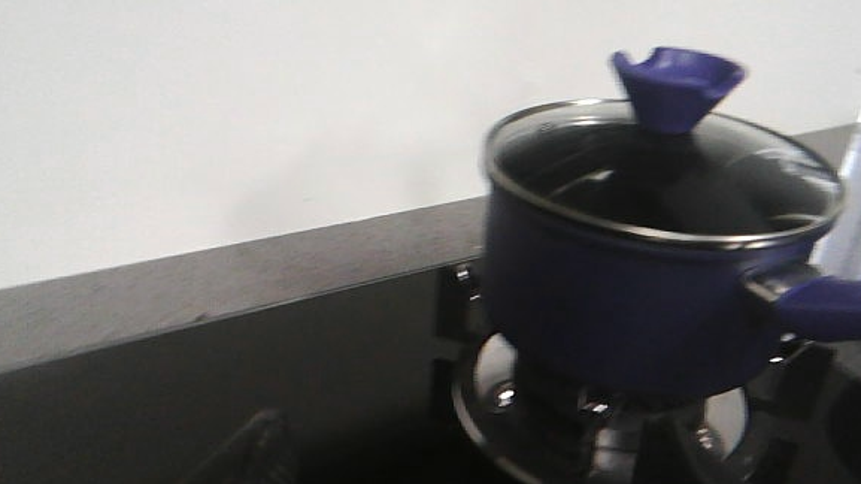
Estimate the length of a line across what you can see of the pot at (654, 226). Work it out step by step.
Physical size ≈ 16.3 cm
Opposite edges: (484, 261), (842, 188)
Apparent size = √((842 - 484)² + (261 - 188)²) = 365 px
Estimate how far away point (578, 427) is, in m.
0.378
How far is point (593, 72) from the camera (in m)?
0.647
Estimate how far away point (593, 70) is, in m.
0.646
